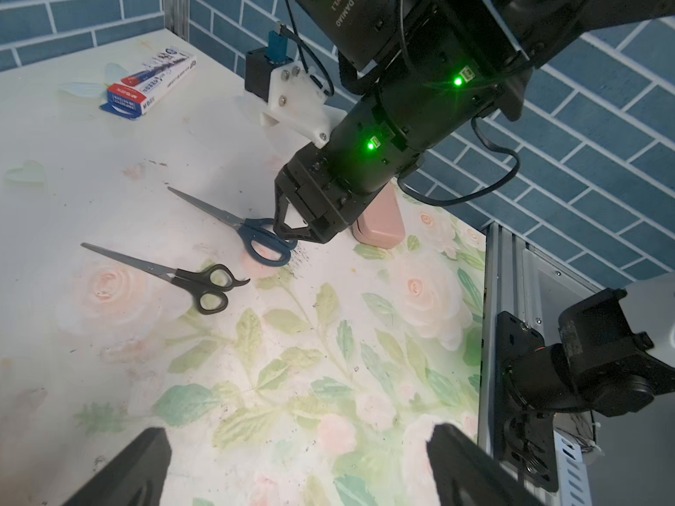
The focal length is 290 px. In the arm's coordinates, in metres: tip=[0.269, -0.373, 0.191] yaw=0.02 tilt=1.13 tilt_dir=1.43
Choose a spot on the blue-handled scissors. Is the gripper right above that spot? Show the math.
Blue-handled scissors: pixel (256, 243)
Going straight down, the gripper lands at: (229, 465)
Error right in the picture ≈ 0.002 m
Error up in the picture ≈ 0.208 m
Picture right, in the arm's axes = (cos(yaw), sin(yaw)) = (cos(0.02), sin(0.02)) = (1.000, 0.020)
Picture up, in the arm's axes = (-sin(yaw), cos(yaw)) = (-0.020, 1.000)
Move = error right * picture right + error up * picture up = 0.002 * (1.000, 0.020) + 0.208 * (-0.020, 1.000) = (-0.002, 0.208) m
Goal = tip + move = (0.269, -0.373) + (-0.002, 0.208) = (0.267, -0.165) m
Length of the move = sqrt((-0.002)^2 + 0.208^2) = 0.208 m
Lined up (within 0.02 m)? 0.208 >= 0.02, so no
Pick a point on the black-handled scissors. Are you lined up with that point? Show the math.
Black-handled scissors: pixel (202, 283)
Going straight down, the gripper lands at: (229, 465)
Error right in the picture ≈ -0.048 m
Error up in the picture ≈ 0.144 m
Picture right, in the arm's axes = (cos(yaw), sin(yaw)) = (cos(0.02), sin(0.02)) = (1.000, 0.020)
Picture up, in the arm's axes = (-sin(yaw), cos(yaw)) = (-0.020, 1.000)
Move = error right * picture right + error up * picture up = -0.048 * (1.000, 0.020) + 0.144 * (-0.020, 1.000) = (-0.051, 0.143) m
Goal = tip + move = (0.269, -0.373) + (-0.051, 0.143) = (0.218, -0.230) m
Length of the move = sqrt((-0.051)^2 + 0.143^2) = 0.152 m
Lined up (within 0.02 m)? 0.152 >= 0.02, so no
